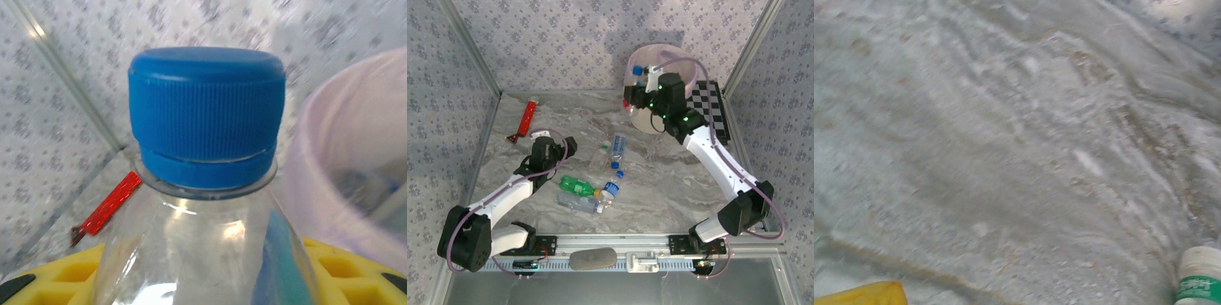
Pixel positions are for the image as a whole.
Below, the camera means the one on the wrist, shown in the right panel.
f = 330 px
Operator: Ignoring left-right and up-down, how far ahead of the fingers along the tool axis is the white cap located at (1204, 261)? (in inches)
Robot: 5.2
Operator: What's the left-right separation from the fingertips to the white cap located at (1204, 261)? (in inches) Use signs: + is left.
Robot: -4.3
